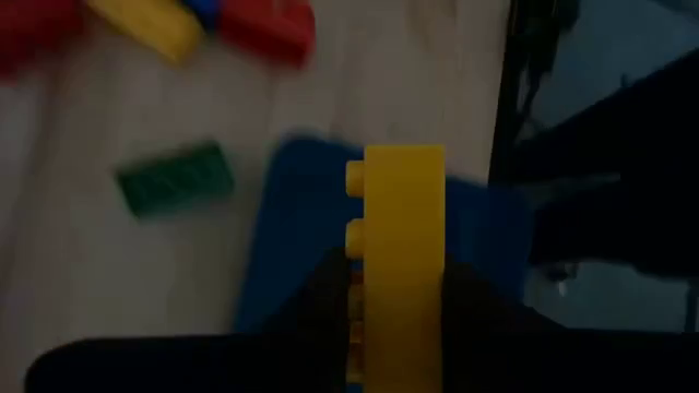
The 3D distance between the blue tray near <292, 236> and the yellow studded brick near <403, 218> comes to 17.7cm.
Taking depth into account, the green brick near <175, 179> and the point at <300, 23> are 13.1cm apart.
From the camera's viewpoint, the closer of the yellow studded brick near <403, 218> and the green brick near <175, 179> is the yellow studded brick.
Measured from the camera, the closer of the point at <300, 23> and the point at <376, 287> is the point at <376, 287>.
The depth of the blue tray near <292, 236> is 25.1cm.
